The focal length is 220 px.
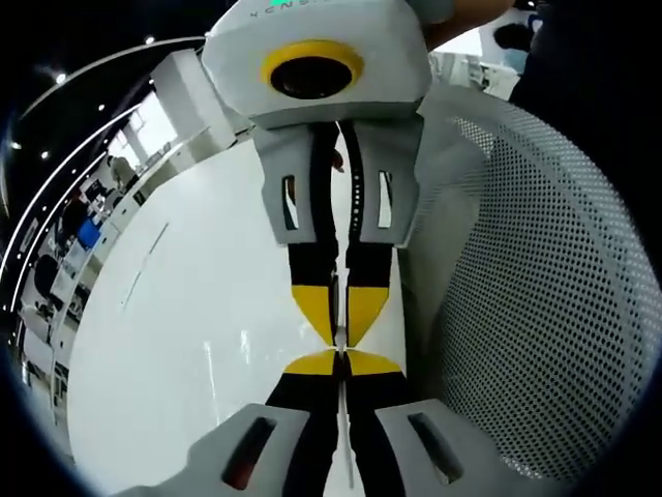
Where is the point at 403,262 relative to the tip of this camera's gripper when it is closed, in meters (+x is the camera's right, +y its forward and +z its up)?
(0.077, 0.111, 0.036)

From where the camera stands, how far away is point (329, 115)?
80mm

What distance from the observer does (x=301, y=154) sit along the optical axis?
3.79 inches

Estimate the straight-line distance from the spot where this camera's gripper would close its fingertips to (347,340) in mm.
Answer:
12

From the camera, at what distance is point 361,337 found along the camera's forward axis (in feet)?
0.410

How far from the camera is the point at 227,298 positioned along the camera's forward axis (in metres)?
0.254

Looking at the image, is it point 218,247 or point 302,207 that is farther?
point 218,247

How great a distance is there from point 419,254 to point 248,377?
0.221m

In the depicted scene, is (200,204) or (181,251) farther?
(200,204)

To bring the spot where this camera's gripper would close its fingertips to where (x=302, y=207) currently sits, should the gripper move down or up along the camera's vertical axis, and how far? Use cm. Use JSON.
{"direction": "up", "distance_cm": 7.1}

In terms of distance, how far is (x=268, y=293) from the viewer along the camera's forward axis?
0.804 ft

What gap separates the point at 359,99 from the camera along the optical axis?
0.065 metres

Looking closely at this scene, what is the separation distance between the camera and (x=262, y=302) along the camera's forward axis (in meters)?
0.238

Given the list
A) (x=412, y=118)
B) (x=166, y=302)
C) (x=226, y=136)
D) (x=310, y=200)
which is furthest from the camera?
(x=226, y=136)

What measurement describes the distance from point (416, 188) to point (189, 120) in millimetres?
4970

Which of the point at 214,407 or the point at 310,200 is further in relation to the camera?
the point at 214,407

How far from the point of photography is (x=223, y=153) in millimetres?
741

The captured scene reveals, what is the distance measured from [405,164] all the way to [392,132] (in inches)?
0.64

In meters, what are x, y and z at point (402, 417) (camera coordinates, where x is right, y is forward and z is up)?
(0.019, 0.048, -0.049)

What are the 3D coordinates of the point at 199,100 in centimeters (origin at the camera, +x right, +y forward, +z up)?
(-273.3, 295.4, 293.8)

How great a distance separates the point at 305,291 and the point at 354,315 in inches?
1.20

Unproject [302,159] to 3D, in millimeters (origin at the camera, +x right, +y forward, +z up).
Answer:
(-16, 97, 42)

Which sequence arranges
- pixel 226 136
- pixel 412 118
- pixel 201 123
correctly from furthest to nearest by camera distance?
1. pixel 226 136
2. pixel 201 123
3. pixel 412 118

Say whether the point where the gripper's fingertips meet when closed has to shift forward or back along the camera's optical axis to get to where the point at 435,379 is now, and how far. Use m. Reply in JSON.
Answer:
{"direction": "forward", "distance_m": 0.025}

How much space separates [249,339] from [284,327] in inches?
1.74

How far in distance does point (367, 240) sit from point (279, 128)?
2.74 inches

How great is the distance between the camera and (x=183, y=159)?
2.485 metres
